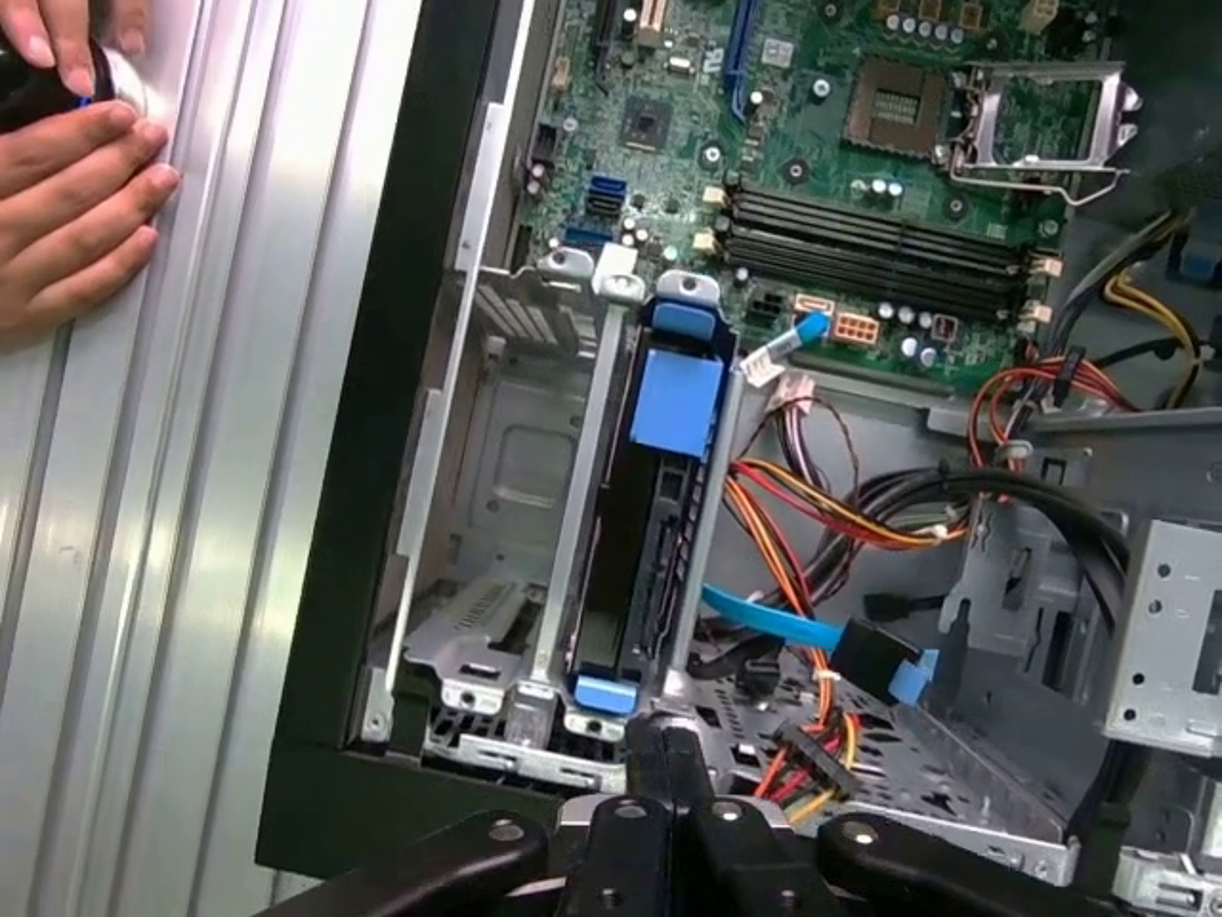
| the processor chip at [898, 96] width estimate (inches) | 1.6 |
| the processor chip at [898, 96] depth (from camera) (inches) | 13.4 |
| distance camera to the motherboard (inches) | 13.5 |
